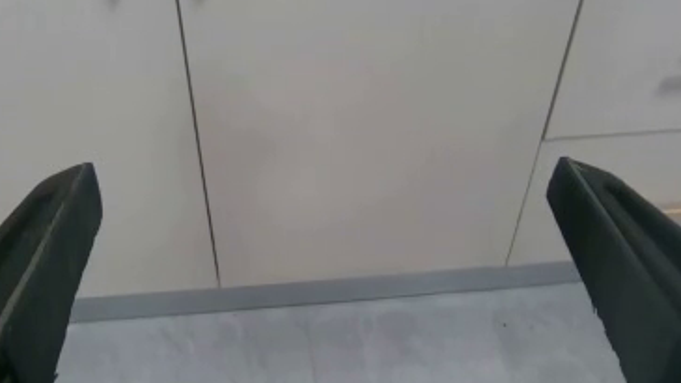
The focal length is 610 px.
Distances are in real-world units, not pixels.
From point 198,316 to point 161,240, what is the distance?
22.2 centimetres

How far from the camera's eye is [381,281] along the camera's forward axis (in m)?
0.929

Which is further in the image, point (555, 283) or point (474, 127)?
point (555, 283)

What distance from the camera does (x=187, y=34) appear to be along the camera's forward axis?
572mm

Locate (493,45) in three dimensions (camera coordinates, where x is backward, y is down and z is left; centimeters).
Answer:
(-63.7, -14.9, -15.5)

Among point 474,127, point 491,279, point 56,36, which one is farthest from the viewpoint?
point 491,279

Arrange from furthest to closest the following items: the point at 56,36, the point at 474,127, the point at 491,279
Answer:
1. the point at 491,279
2. the point at 474,127
3. the point at 56,36

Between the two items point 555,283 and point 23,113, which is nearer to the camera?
point 23,113

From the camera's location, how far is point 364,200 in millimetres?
749

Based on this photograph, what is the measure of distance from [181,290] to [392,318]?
0.321 metres

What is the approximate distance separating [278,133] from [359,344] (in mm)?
373

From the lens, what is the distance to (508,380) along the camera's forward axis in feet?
2.755

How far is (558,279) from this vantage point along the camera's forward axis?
3.185ft

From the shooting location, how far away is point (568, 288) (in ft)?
3.210

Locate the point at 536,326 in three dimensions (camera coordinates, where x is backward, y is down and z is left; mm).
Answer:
(-916, 200, -289)

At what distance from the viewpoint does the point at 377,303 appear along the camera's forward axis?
945 mm

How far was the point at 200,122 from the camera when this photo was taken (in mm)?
636

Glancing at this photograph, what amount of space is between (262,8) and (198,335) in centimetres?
51.7

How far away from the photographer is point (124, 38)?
22.18 inches

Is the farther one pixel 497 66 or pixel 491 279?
pixel 491 279

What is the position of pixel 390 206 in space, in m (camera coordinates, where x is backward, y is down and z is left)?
(-0.762, 0.018, -0.062)

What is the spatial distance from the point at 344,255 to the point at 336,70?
0.276 metres

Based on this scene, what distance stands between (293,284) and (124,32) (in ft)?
1.551
